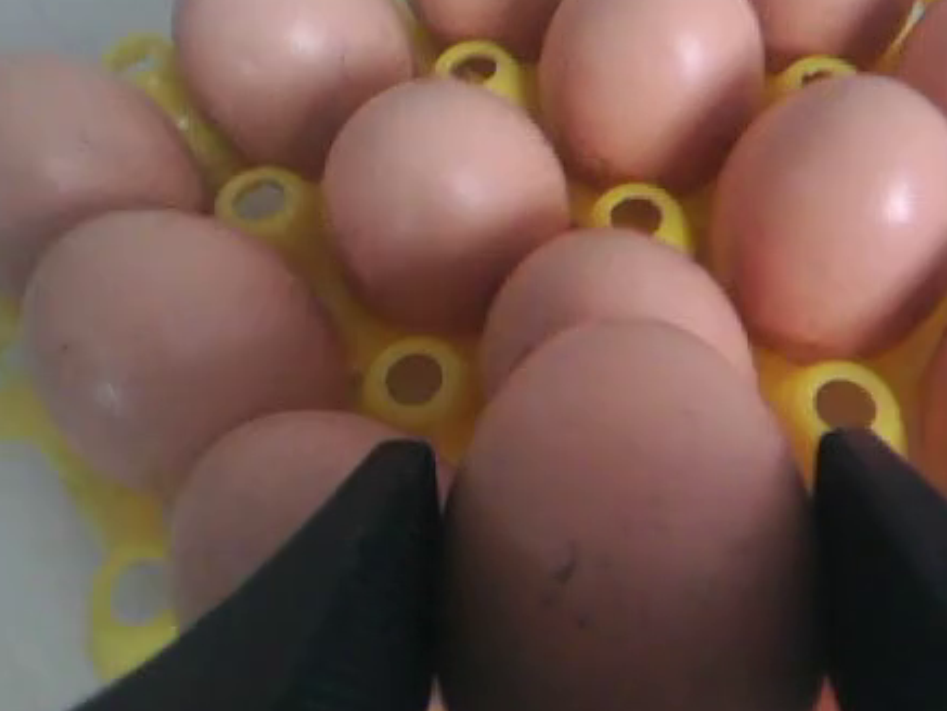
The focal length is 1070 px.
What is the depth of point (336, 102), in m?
0.20
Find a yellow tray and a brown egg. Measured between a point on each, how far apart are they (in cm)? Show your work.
Yellow tray: pixel (126, 597), depth: about 15.5 cm
Brown egg: pixel (627, 501), depth: about 9.5 cm
Offset across the image: about 7.7 cm
Depth offset = 15.5 - 9.5 = 6.0 cm
Total distance = sqrt(offset across the image^2 + depth offset^2) = sqrt(7.7^2 + 6.0^2) = 9.8 cm
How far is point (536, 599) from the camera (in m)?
0.09
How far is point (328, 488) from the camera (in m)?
0.13
